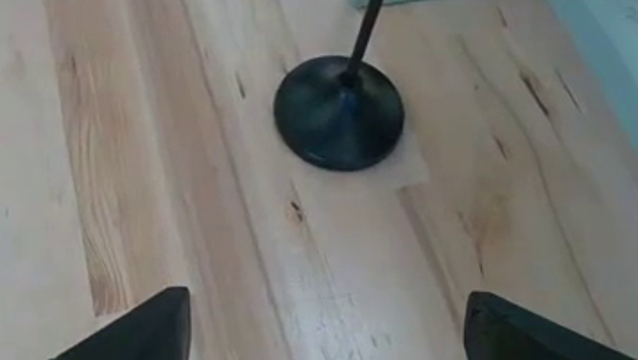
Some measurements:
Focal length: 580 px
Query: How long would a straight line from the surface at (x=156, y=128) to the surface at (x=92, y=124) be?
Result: About 3 centimetres
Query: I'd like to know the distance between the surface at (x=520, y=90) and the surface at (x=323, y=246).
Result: About 15 centimetres
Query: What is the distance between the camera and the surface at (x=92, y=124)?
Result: About 29 centimetres
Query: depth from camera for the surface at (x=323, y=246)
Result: About 27 centimetres
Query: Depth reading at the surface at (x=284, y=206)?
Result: About 28 centimetres
